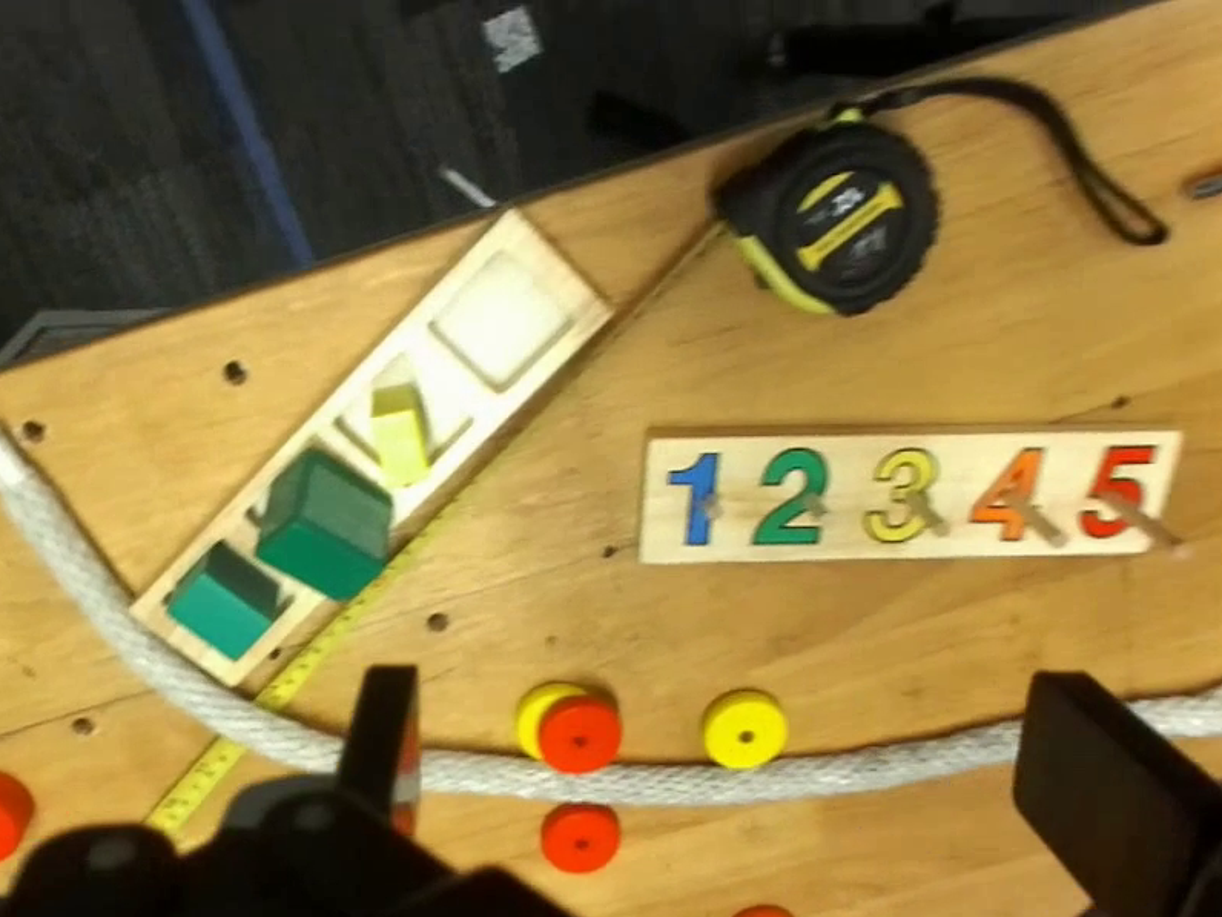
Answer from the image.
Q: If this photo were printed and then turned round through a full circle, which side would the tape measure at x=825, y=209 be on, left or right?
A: Right.
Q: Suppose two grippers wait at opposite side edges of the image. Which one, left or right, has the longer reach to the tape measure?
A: Left.
